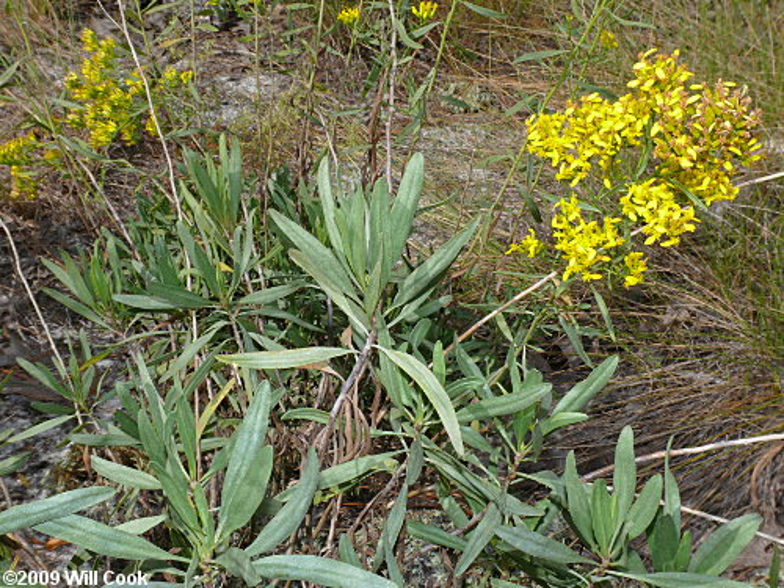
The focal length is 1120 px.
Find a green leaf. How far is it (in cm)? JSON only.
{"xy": [246, 466], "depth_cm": 44.3}
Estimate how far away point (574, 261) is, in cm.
53.4
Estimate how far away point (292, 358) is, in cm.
49.5
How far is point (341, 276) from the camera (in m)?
0.51
